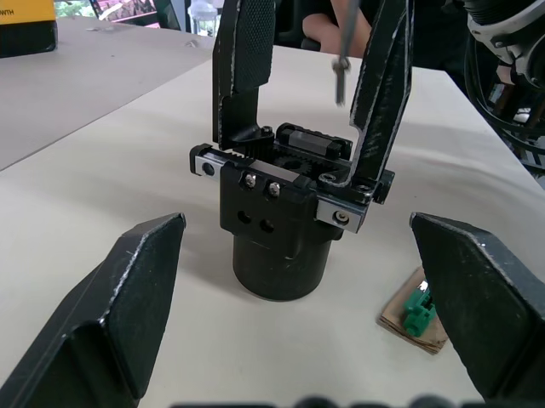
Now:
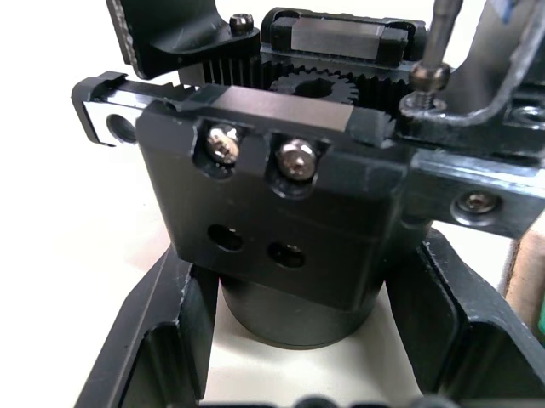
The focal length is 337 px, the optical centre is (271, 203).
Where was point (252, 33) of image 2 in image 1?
[270, 135]
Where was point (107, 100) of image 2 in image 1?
[204, 156]
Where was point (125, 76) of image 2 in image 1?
[211, 146]
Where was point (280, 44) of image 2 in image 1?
[283, 141]
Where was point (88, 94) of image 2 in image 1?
[198, 153]
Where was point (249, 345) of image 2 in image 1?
[244, 293]
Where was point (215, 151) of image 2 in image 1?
[247, 182]
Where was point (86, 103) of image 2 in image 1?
[196, 156]
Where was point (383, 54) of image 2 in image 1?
[328, 154]
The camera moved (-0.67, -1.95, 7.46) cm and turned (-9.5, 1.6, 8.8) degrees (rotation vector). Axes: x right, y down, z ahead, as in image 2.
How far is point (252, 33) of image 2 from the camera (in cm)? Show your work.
Same point in image 1: (270, 135)
Lens distortion: small
With the camera's turn undone = (270, 135) rotated by (9.5, -1.6, -8.8) degrees = (245, 76)
Disparity in y = 76 - 33 = 43 px
Pixels from centre = 76 - 203 = -127 px
Depth = (focal length * move down - pixels from centre * move ahead) / disparity = (337 * (-1.95) - (-127) * 7.46) / 43 = (-657.15 - (-947.42)) / 43 = 290.27 / 43 = 6.8 cm
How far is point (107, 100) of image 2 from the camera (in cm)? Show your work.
Same point in image 1: (204, 156)
Lens distortion: small
With the camera's turn undone = (204, 156) rotated by (9.5, -1.6, -8.8) degrees = (181, 109)
Disparity in x = 181 - 107 = 74 px
Pixels from centre = 181 - 271 = -90 px
Depth = (focal length * move right - pixels from centre * move ahead) / disparity = (337 * (-0.67) - (-90) * 7.46) / 74 = (-225.79 - (-671.4)) / 74 = 445.61 / 74 = 6.0 cm
